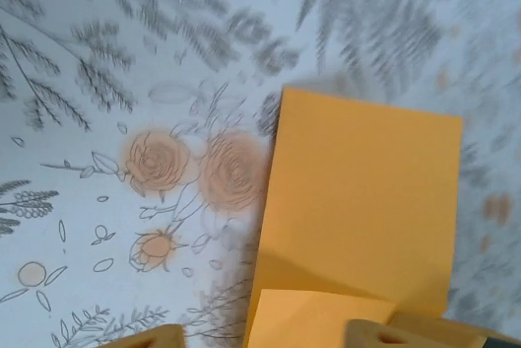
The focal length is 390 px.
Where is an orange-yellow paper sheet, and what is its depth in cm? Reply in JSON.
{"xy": [360, 215], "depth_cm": 20.0}
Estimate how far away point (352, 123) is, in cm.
21.2
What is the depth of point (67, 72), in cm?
14.4
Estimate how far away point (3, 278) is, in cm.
13.7
